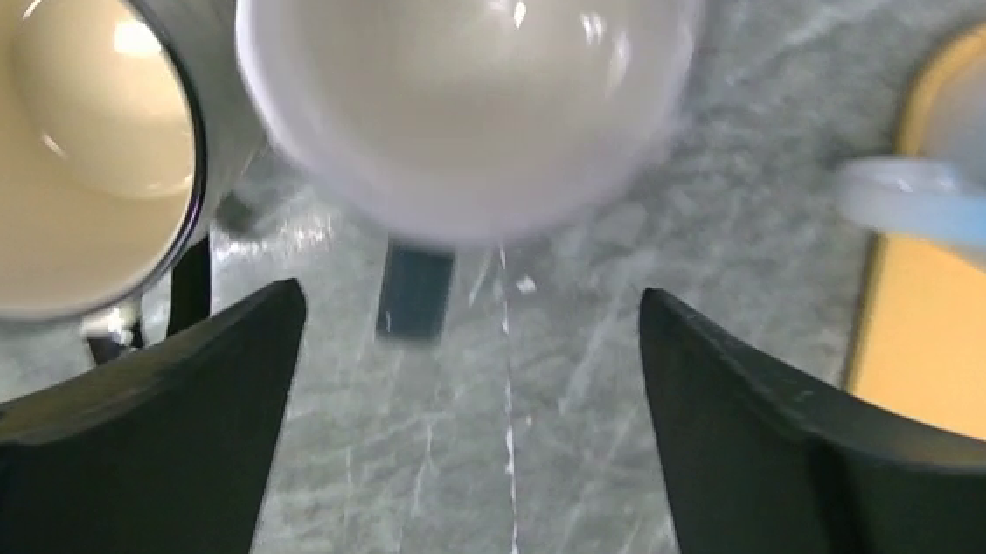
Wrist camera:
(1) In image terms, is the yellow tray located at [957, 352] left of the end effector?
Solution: No.
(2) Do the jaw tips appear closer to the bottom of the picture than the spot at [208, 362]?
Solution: No.
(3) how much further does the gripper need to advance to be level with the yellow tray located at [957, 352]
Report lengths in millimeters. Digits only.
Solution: 61
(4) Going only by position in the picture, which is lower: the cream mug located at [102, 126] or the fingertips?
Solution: The fingertips.
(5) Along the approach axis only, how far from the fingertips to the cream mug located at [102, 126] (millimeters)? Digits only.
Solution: 81
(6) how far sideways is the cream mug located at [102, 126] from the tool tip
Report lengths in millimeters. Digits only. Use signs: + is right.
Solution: -124
